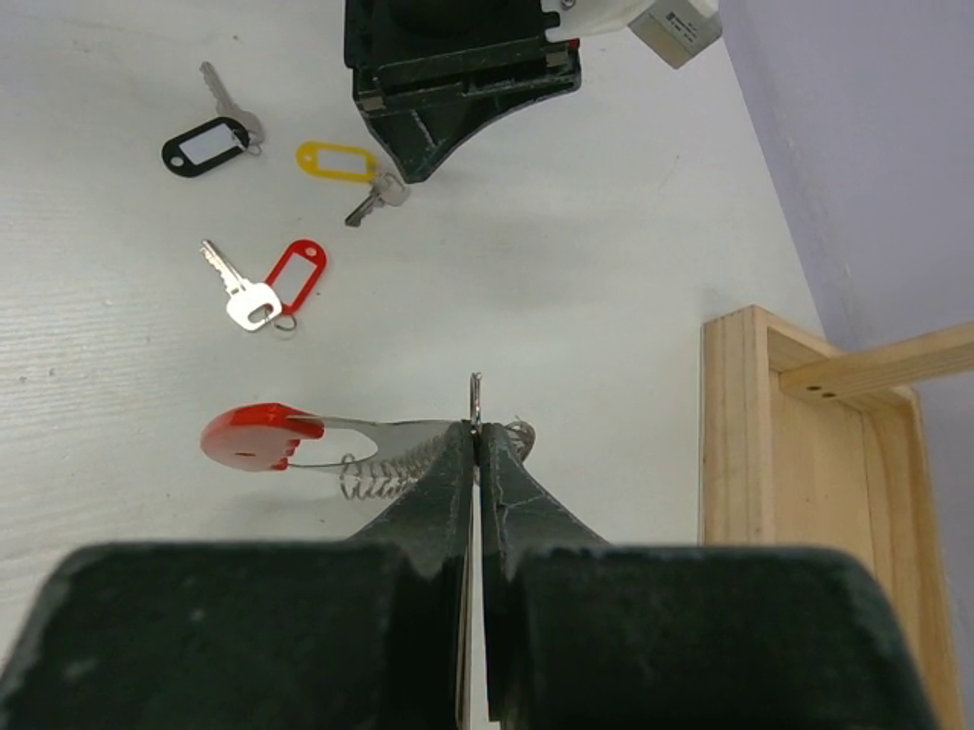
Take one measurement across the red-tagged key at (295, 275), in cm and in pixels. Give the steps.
Actual size: about 2.3 cm
Endpoints: (277, 262), (313, 288)
Size in the image = sqrt((313 - 277)^2 + (288 - 262)^2) = 44 px
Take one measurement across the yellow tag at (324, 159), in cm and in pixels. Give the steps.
Actual size: about 4.8 cm
Endpoints: (295, 155), (376, 167)
Size in the image = sqrt((376 - 295)^2 + (167 - 155)^2) = 82 px
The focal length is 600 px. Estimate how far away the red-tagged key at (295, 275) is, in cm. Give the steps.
Distance from the camera = focal length * actual size / size in the image = 600 * 2.3 / 44 = 31.4 cm
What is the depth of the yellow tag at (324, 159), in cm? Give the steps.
Distance from the camera = focal length * actual size / size in the image = 600 * 4.8 / 82 = 35.1 cm
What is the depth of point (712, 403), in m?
0.454
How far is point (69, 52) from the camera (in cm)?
29.2
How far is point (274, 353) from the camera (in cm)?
30.6
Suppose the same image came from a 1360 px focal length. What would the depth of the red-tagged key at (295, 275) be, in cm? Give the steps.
Distance from the camera = focal length * actual size / size in the image = 1360 * 2.3 / 44 = 71.1 cm
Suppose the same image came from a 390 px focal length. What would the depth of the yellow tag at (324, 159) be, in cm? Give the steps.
Distance from the camera = focal length * actual size / size in the image = 390 * 4.8 / 82 = 22.8 cm
